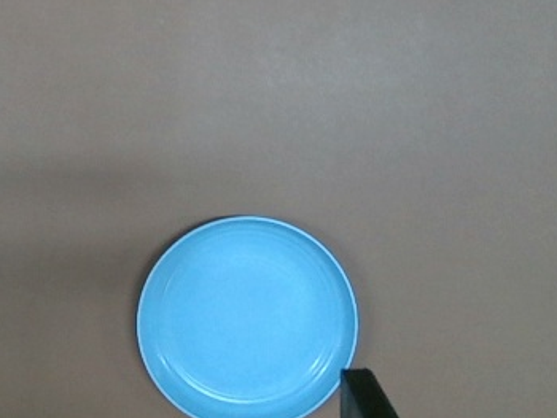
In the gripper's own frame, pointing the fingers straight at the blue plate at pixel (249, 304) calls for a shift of 59 millimetres to the right and 125 millimetres down.
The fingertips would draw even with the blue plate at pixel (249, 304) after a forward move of 393 millimetres.
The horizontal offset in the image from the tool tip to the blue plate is 59 millimetres to the right.
